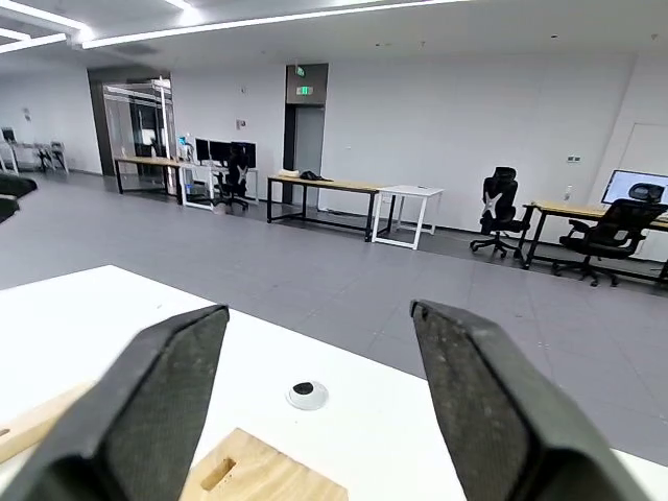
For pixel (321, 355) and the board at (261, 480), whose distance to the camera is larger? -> Pixel (321, 355)
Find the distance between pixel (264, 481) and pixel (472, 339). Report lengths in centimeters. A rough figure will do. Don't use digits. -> Twenty-six centimetres
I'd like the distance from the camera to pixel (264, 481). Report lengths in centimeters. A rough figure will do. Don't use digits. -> Twenty-six centimetres
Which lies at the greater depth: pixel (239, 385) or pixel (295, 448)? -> Pixel (239, 385)
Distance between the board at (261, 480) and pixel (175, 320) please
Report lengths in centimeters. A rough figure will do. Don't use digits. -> Twenty-four centimetres
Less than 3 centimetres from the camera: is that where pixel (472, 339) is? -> No
